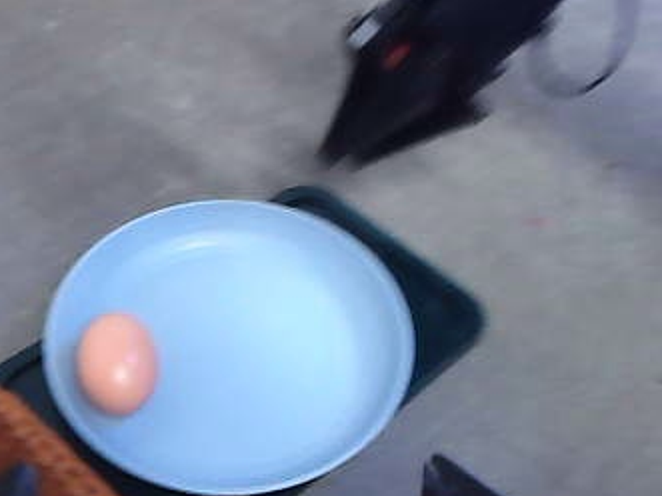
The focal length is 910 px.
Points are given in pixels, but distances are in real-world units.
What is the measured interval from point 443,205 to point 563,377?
6.07 inches

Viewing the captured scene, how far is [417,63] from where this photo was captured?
1.680 ft

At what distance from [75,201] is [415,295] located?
239 mm

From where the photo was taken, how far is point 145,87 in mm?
707

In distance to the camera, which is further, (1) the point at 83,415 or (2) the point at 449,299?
(2) the point at 449,299

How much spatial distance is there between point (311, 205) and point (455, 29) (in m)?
0.178

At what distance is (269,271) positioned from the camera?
577mm

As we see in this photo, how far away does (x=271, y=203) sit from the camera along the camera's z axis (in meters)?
0.628

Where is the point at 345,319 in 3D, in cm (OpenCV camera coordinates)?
(0.8, 4.3, 55.7)

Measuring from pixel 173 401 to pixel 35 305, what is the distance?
0.377 ft

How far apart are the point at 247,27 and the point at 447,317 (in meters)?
0.343

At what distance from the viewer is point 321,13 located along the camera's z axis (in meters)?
0.803

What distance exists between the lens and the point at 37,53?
0.724 meters

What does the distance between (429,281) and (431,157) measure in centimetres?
12.8

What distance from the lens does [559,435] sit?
0.522m

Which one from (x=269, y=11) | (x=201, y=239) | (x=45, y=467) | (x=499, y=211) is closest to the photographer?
(x=45, y=467)

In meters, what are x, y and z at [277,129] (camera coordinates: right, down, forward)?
(-0.041, -0.090, 0.686)

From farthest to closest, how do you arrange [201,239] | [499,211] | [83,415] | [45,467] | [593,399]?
[499,211] > [201,239] > [593,399] > [83,415] > [45,467]

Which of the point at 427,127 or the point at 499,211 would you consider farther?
the point at 499,211

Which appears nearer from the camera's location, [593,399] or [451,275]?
[593,399]

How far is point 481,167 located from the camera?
67.8 centimetres

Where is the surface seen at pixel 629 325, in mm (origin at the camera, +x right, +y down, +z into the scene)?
(183, 48, 584)

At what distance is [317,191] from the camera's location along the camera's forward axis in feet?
2.095
